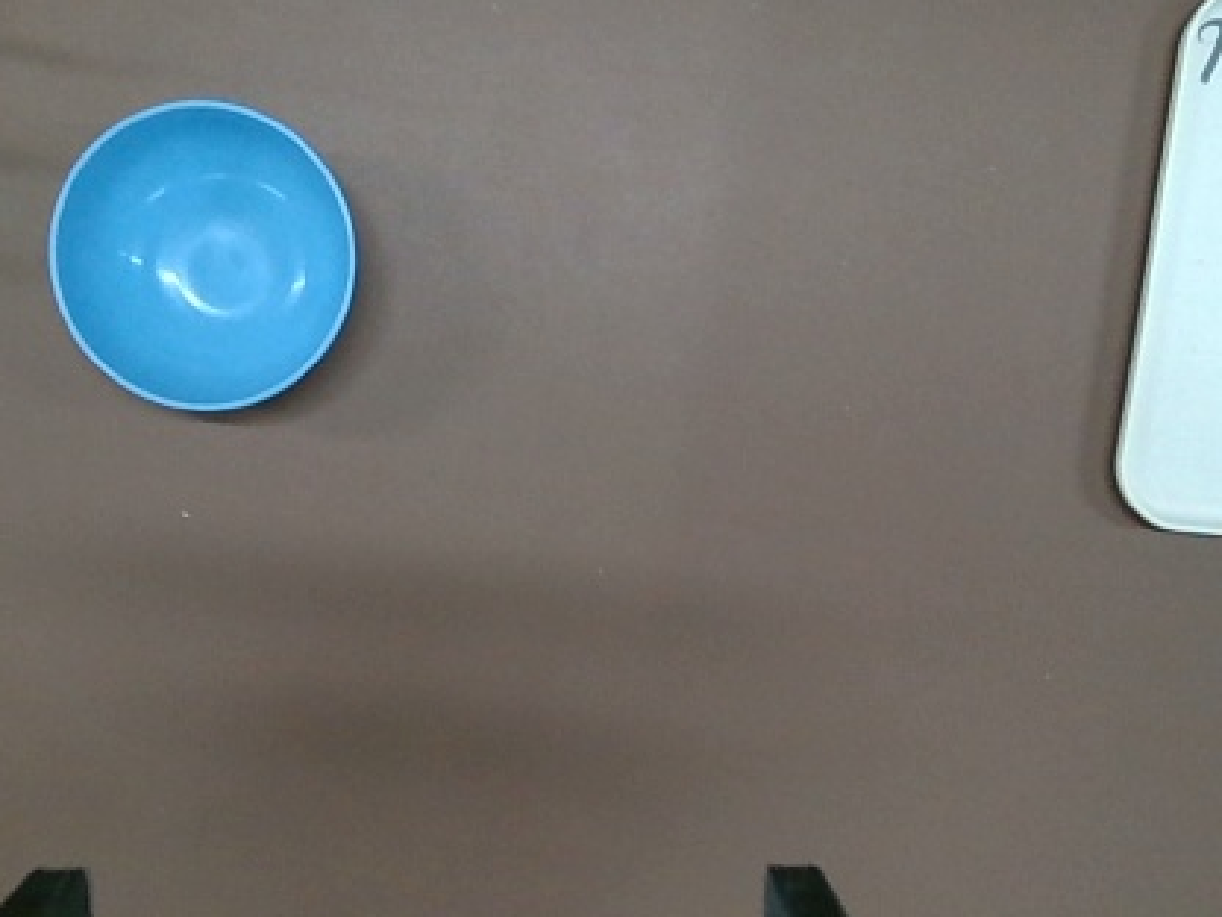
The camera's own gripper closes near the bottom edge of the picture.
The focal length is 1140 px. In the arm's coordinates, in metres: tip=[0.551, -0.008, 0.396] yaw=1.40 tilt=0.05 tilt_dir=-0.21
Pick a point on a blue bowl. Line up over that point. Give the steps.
Blue bowl: pixel (204, 239)
Spot straight below the gripper: (484, 475)
Gap right in the image ≈ -0.129 m
Gap up in the image ≈ 0.117 m
Image right, in the arm's axes = (cos(yaw), sin(yaw)) = (cos(1.40), sin(1.40)) = (0.170, 0.985)
Image up, in the arm's axes = (-sin(yaw), cos(yaw)) = (-0.985, 0.170)
Move = gap right · image right + gap up · image up = -0.129 · (0.170, 0.985) + 0.117 · (-0.985, 0.170) = (-0.137, -0.107) m
Target = tip + move = (0.551, -0.008) + (-0.137, -0.107) = (0.414, -0.115) m
Distance to move = √((-0.137)² + (-0.107)²) = 0.174 m
Already lined up (within 0.02 m)? 0.174 ≥ 0.02, so no
